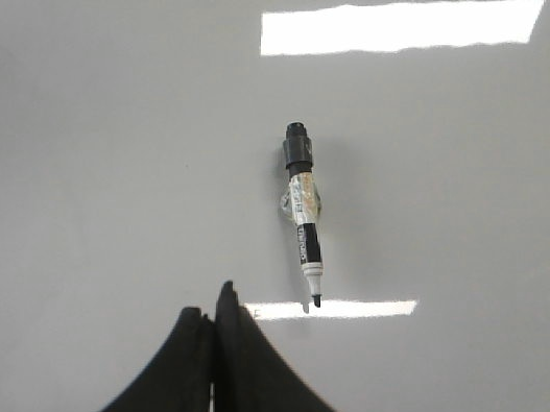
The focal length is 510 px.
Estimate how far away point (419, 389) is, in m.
0.354
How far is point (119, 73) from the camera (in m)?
0.418
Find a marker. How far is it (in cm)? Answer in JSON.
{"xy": [297, 143], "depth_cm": 36.7}
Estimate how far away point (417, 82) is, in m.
0.417
